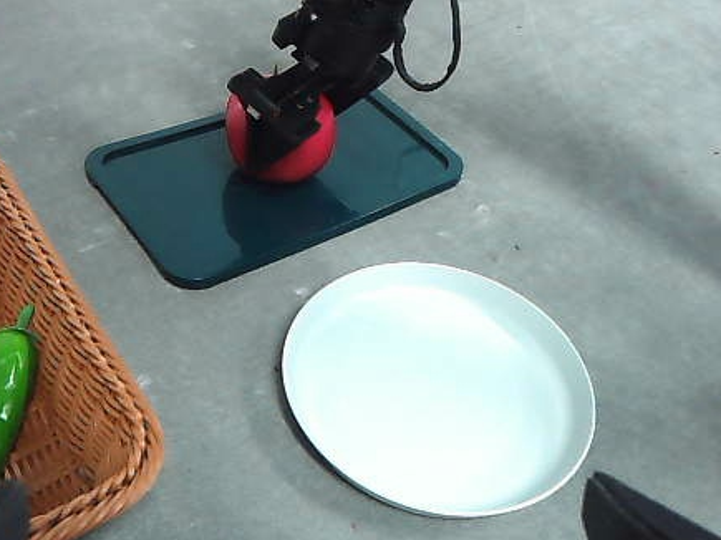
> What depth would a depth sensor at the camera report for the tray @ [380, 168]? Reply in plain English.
Around 24.1 inches.
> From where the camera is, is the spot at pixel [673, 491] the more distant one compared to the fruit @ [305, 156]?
No
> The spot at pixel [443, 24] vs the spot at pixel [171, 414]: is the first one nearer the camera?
No
